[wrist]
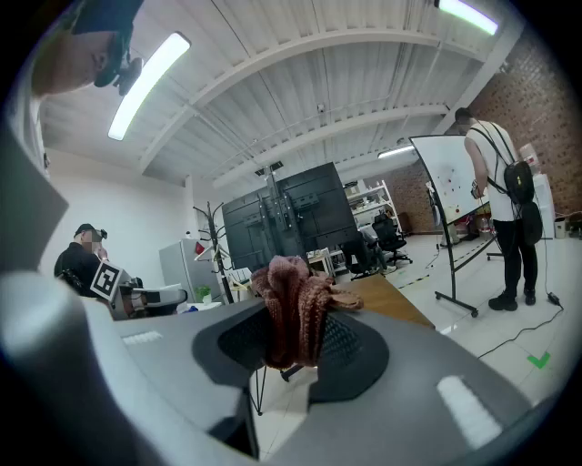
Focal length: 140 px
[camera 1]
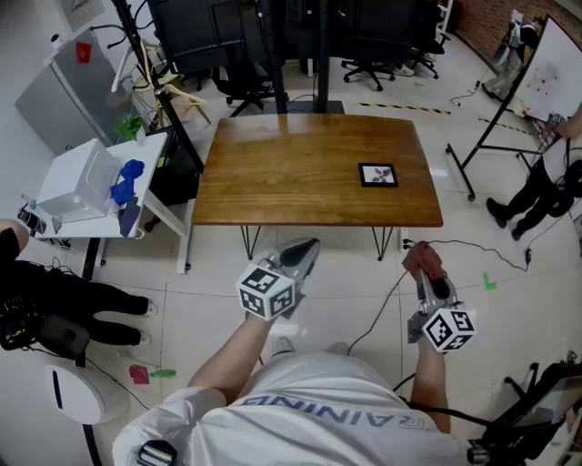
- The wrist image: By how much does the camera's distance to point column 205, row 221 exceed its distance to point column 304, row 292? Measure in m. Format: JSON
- {"result_m": 2.24}
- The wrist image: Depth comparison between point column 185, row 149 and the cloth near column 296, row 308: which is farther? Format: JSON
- {"result": "point column 185, row 149"}
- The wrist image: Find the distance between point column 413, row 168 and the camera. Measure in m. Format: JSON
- {"result_m": 3.25}
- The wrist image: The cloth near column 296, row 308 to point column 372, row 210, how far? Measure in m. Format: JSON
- {"result_m": 4.06}
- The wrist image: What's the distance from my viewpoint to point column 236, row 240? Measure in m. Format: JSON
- {"result_m": 1.30}
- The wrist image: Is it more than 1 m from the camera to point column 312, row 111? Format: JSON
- {"result": true}
